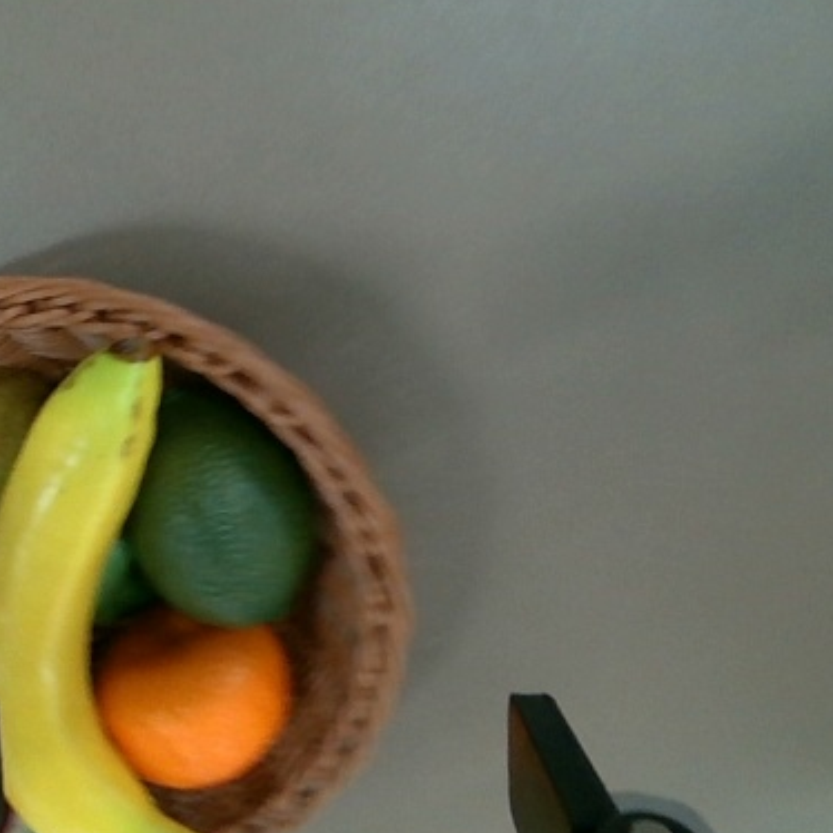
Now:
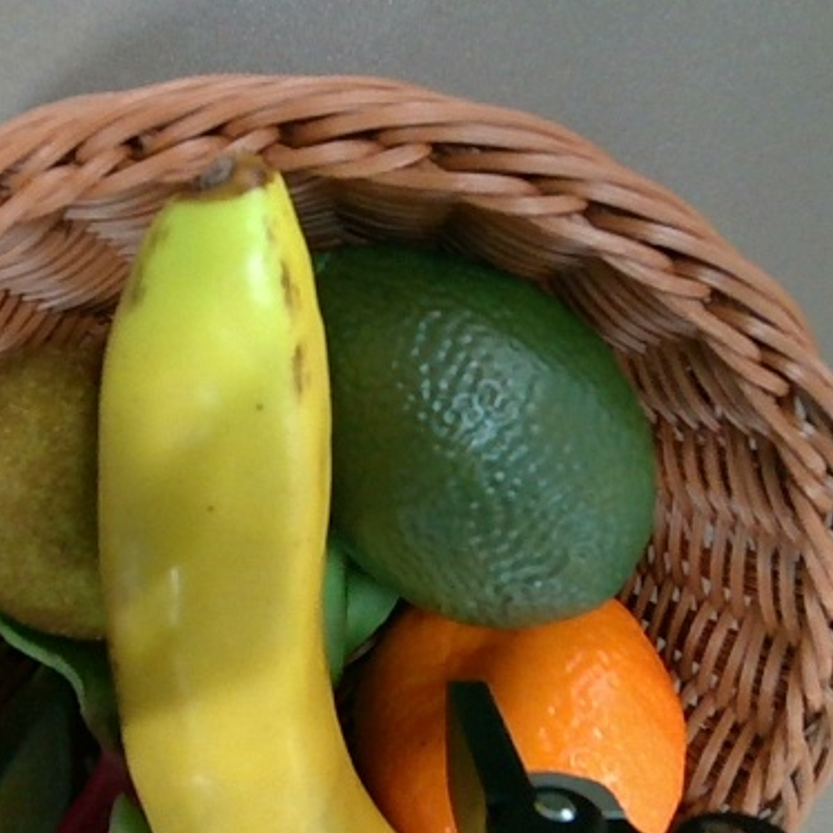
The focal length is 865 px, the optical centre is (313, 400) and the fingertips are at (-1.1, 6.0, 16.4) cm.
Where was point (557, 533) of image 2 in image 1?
[232, 577]
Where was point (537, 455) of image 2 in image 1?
[234, 534]
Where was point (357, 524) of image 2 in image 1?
[139, 532]
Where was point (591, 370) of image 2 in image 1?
[284, 503]
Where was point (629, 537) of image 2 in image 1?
[272, 594]
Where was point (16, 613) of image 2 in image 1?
out of view
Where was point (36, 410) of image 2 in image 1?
[3, 407]
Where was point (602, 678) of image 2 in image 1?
[240, 671]
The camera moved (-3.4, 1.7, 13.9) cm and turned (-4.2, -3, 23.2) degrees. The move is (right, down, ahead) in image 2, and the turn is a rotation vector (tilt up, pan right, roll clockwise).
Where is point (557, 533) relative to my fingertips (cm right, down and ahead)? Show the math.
Same point in image 1: (232, 577)
Lens distortion: small
With the camera's turn undone = (232, 577) rotated by (4.2, 3, -23.2) degrees = (340, 522)
Shift in x = 340 - 557 = -217 px
Pixels from centre = 340 - 313 = 27 px
Depth = (focal length * move right - pixels from centre * move ahead) / shift = (865 * (-3.4) - 27 * 13.9) / (-217) = (-2941 - 375.3) / (-217) = -3316.3 / (-217) = 15.3 cm
Right of the camera = (x - centre x) * depth / focal length = (557 - 313) * 15.3 / 865 = 4.3 cm
Down from the camera = (y - centre y) * depth / focal length = (533 - 400) * 15.3 / 865 = 2.4 cm
From the fingertips = (right, down, depth) - fingertips = (4.3, 2.4, 15.3) - (-1.1, 6.0, 16.4) = (5.4, -3.6, -1.1) cm
Between the fingers? no
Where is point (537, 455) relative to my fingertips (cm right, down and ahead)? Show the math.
Same point in image 1: (234, 534)
Lens distortion: small
With the camera's turn undone = (234, 534) rotated by (4.2, 3, -23.2) degrees = (325, 482)
Shift in x = 325 - 537 = -212 px
Pixels from centre = 325 - 313 = 12 px
Depth = (focal length * move right - pixels from centre * move ahead) / shift = (865 * (-3.4) - 12 * 13.9) / (-212) = (-2941 - 166.8) / (-212) = -3107.8 / (-212) = 14.7 cm
Right of the camera = (x - centre x) * depth / focal length = (537 - 313) * 14.7 / 865 = 3.8 cm
Down from the camera = (y - centre y) * depth / focal length = (455 - 400) * 14.7 / 865 = 0.9 cm
From the fingertips = (right, down, depth) - fingertips = (3.8, 0.9, 14.7) - (-1.1, 6.0, 16.4) = (4.9, -5.1, -1.7) cm
Between the fingers? no
